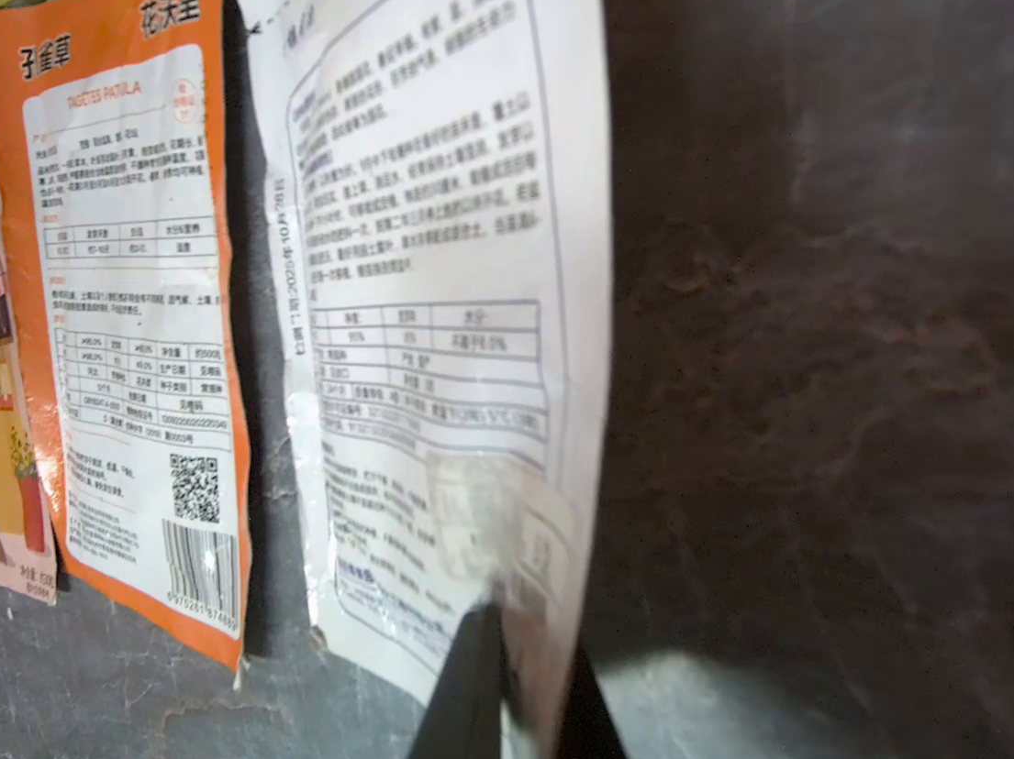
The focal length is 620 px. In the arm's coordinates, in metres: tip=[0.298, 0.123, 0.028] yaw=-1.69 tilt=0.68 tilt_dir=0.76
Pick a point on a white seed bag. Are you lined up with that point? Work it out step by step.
White seed bag: at (432, 214)
Where the gripper would land if lowered straight down: (565, 595)
Gap right in the image ≈ -0.017 m
Gap up in the image ≈ 0.062 m
Image right, in the arm's axes = (cos(yaw), sin(yaw)) = (cos(-1.69), sin(-1.69)) = (-0.119, -0.993)
Image up, in the arm's axes = (-sin(yaw), cos(yaw)) = (0.993, -0.119)
Move = gap right × image right + gap up × image up = -0.017 × (-0.119, -0.993) + 0.062 × (0.993, -0.119) = (0.064, 0.010) m
Goal = tip + move = (0.298, 0.123) + (0.064, 0.010) = (0.362, 0.133) m
Distance to move = √(0.064² + 0.010²) = 0.065 m
Lined up (within 0.02 m)? 0.065 ≥ 0.02, so no
